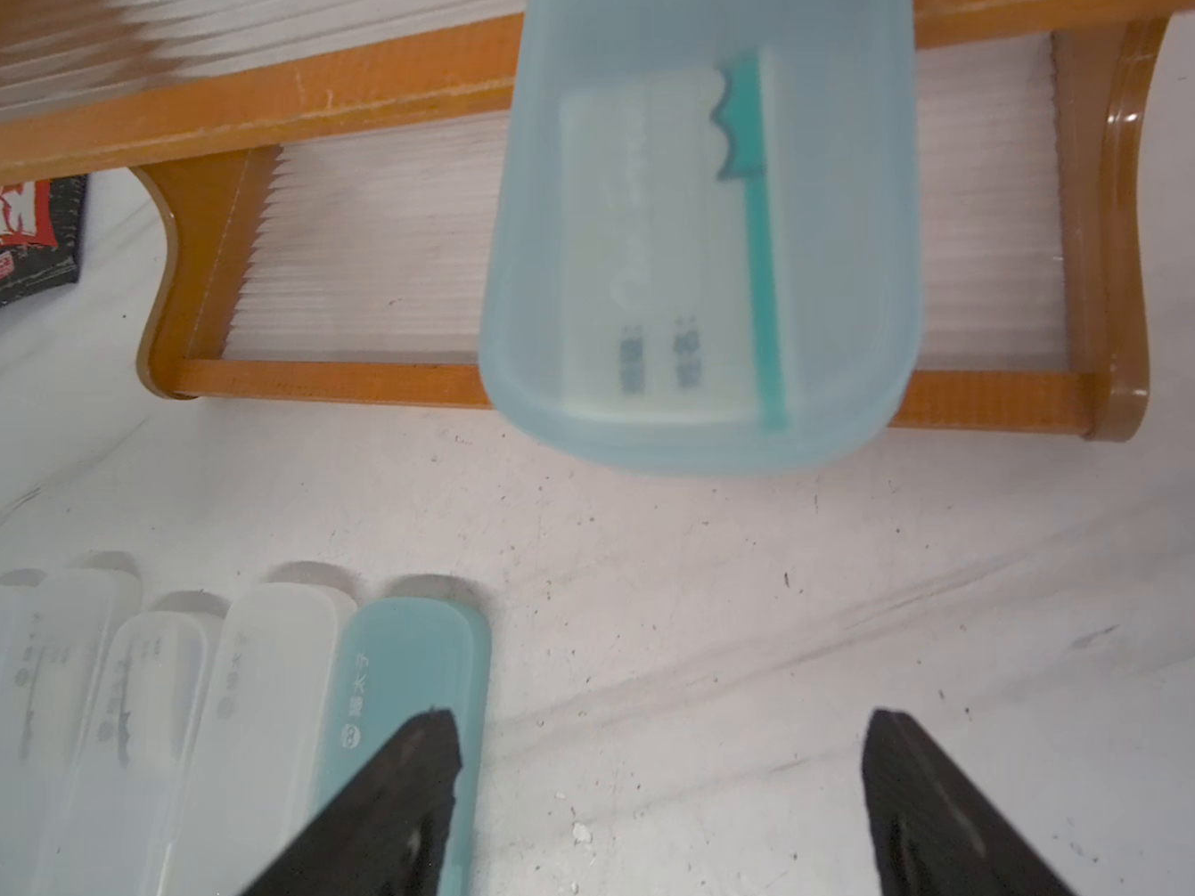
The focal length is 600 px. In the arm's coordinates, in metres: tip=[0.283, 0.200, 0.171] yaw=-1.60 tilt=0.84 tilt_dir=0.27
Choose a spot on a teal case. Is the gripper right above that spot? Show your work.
Teal case: pixel (706, 175)
Where the gripper would land: (790, 672)
Error right in the image ≈ 0.012 m (measured in the arm's xy plane; from this camera angle, the point appears left of the landing spot)
Error up in the image ≈ 0.085 m
Image right, in the arm's axes = (cos(yaw), sin(yaw)) = (cos(-1.60), sin(-1.60)) = (-0.029, -1.000)
Image up, in the arm's axes = (-sin(yaw), cos(yaw)) = (1.000, -0.029)
Move = error right × image right + error up × image up = 0.012 × (-0.029, -1.000) + 0.085 × (1.000, -0.029) = (0.085, -0.014) m
Goal = tip + move = (0.283, 0.200) + (0.085, -0.014) = (0.368, 0.186) m
Distance to move = √(0.085² + (-0.014)²) = 0.086 m
Lined up (within 0.02 m)? 0.086 ≥ 0.02, so no
